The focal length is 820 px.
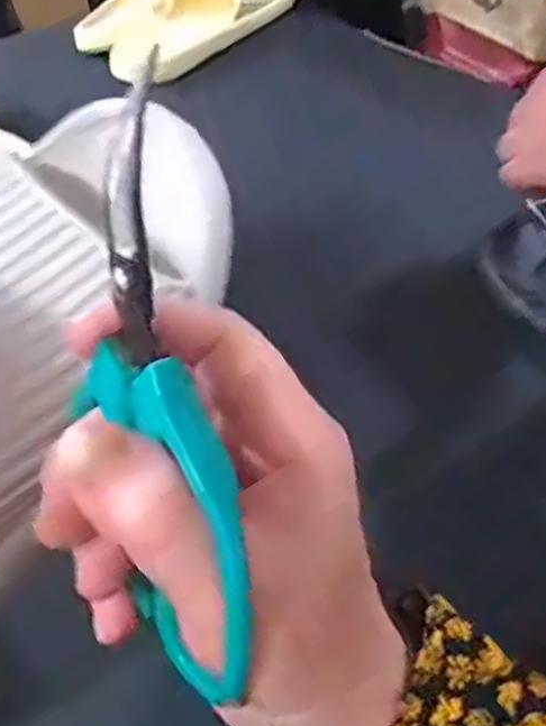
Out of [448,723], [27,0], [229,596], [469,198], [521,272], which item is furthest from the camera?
[27,0]

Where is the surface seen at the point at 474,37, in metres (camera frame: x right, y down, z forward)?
(0.207, -0.336, 0.847)

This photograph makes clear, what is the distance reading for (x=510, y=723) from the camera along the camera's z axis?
0.699ft

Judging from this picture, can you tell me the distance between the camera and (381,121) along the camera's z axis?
87.8 centimetres

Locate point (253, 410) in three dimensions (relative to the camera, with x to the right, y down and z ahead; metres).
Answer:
(-0.005, 0.012, 0.210)

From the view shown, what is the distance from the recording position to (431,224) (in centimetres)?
88.3

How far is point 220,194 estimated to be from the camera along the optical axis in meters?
0.30

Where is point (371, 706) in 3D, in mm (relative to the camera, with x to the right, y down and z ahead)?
(24, 85, 206)

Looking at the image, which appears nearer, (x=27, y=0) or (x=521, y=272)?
(x=521, y=272)

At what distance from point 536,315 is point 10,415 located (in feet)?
1.14

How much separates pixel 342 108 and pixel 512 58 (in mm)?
185

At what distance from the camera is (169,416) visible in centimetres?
18.4

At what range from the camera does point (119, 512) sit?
0.18 m

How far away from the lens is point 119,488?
0.601ft

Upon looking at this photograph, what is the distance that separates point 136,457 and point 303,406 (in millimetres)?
51

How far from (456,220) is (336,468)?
0.69 meters

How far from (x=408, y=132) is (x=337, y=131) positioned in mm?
93

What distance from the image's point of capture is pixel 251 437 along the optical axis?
210 mm

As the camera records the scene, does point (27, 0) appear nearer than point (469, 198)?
No

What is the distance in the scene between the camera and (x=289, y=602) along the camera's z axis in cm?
19.6

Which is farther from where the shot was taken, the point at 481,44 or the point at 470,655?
the point at 481,44

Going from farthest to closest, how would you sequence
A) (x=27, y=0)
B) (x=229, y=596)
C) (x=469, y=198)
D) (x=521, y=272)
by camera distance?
(x=27, y=0) > (x=469, y=198) > (x=521, y=272) > (x=229, y=596)

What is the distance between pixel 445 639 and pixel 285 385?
8.0 centimetres
